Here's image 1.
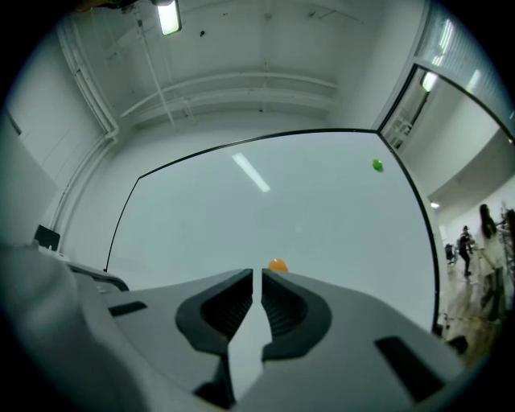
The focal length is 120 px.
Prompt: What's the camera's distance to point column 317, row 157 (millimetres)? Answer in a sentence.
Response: From the lens, point column 317, row 157 is about 281 mm away.

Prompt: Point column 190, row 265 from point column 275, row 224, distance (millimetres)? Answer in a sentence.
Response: Measured in 3D, the distance from point column 190, row 265 to point column 275, row 224 is 211 mm.

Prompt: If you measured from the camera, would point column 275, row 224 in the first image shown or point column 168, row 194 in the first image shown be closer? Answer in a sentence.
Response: Comparing point column 275, row 224 in the first image shown and point column 168, row 194 in the first image shown, the smaller distance from the camera belongs to point column 275, row 224 in the first image shown.

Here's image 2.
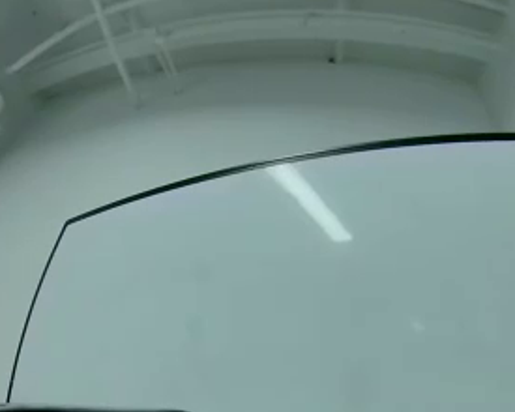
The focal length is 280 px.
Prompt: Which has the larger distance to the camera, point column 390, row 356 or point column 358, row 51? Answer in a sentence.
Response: Checking point column 390, row 356 against point column 358, row 51, the farther from the camera turns out to be point column 358, row 51.

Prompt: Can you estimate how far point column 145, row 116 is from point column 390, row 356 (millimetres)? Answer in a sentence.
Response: In the real scene, point column 390, row 356 and point column 145, row 116 are separated by 2119 mm, point to point.

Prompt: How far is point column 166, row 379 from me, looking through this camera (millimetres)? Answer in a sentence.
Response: The camera sees point column 166, row 379 at a depth of 348 mm.

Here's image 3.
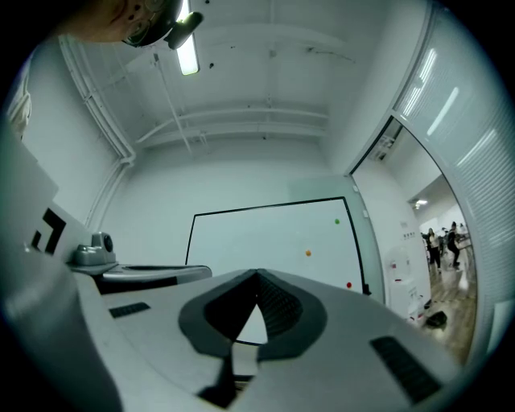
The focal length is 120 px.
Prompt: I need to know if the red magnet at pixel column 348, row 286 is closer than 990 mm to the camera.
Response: Yes.

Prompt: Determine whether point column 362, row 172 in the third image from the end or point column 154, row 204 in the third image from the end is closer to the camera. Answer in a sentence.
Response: Between point column 154, row 204 in the third image from the end and point column 362, row 172 in the third image from the end, the nearer to the camera turns out to be point column 362, row 172 in the third image from the end.

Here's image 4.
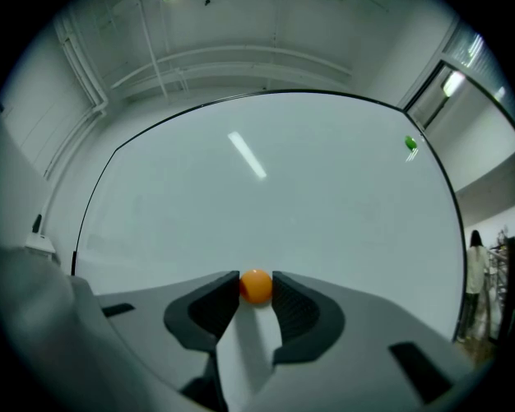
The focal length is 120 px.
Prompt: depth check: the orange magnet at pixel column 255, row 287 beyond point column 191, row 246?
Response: No.

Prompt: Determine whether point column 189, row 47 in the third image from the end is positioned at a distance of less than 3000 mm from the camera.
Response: Yes.

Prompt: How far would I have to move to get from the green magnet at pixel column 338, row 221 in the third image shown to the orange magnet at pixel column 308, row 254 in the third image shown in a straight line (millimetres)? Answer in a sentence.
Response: The Euclidean distance from the green magnet at pixel column 338, row 221 in the third image shown to the orange magnet at pixel column 308, row 254 in the third image shown measures 284 mm.

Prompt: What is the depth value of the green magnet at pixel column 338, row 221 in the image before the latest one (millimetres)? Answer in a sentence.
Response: The range from the camera to the green magnet at pixel column 338, row 221 in the image before the latest one is 684 mm.

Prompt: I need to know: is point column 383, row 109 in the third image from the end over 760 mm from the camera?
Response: Yes.

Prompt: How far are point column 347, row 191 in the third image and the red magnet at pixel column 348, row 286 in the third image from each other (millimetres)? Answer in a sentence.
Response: Point column 347, row 191 in the third image and the red magnet at pixel column 348, row 286 in the third image sit about 1240 mm from each other.

